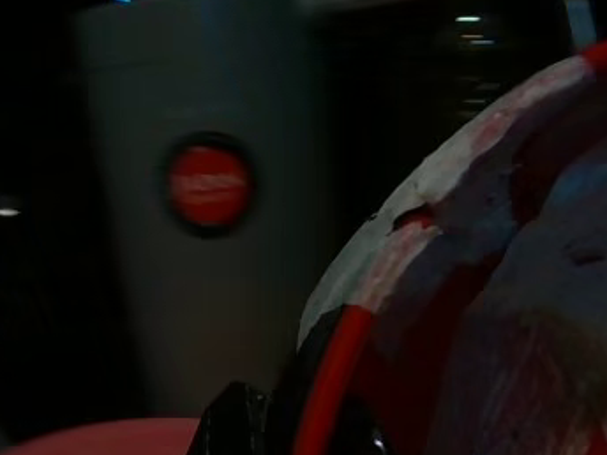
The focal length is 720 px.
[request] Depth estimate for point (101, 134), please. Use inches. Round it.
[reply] 14 inches
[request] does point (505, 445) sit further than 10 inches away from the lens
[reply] no
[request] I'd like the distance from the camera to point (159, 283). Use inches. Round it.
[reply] 14 inches
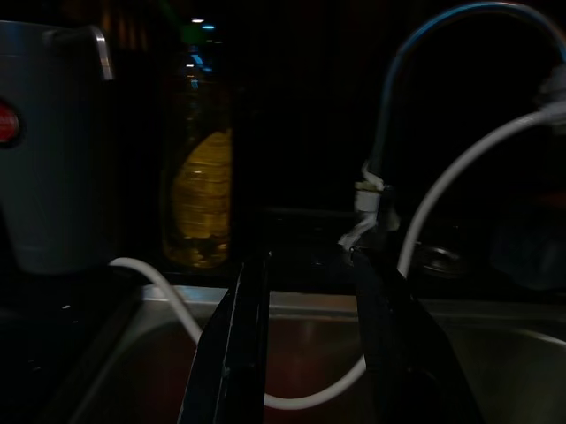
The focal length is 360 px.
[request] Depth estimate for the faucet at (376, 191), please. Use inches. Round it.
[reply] 16 inches
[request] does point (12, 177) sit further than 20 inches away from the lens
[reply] no
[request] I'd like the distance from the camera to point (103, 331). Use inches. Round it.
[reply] 12 inches
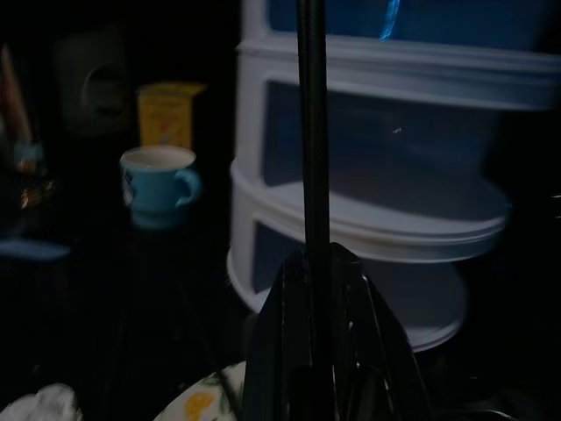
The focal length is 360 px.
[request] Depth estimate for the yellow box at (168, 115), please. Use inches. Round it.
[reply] 19 inches
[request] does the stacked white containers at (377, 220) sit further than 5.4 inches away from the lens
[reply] yes
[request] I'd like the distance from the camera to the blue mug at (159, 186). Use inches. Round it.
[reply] 16 inches
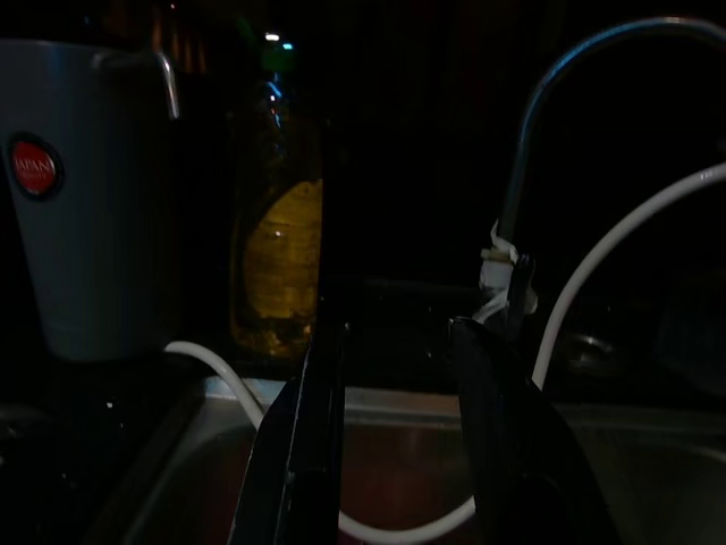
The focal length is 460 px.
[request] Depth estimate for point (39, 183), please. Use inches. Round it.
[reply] 13 inches
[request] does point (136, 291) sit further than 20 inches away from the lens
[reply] no
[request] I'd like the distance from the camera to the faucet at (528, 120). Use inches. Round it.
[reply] 14 inches
